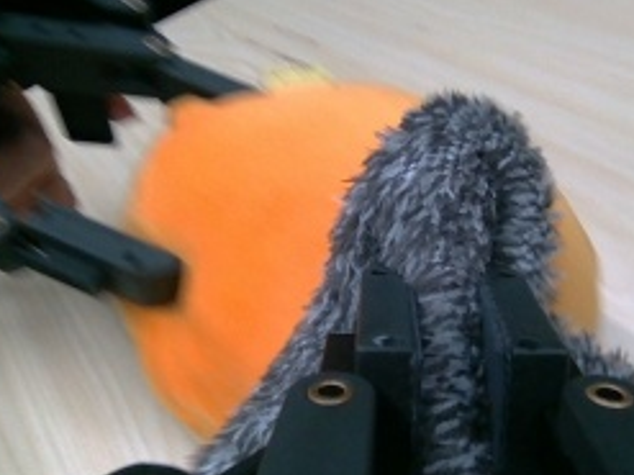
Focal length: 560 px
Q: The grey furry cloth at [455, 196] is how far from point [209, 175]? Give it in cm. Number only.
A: 8.4
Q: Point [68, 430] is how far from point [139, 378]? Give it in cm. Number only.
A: 3.2
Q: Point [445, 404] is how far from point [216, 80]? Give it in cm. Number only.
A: 13.5
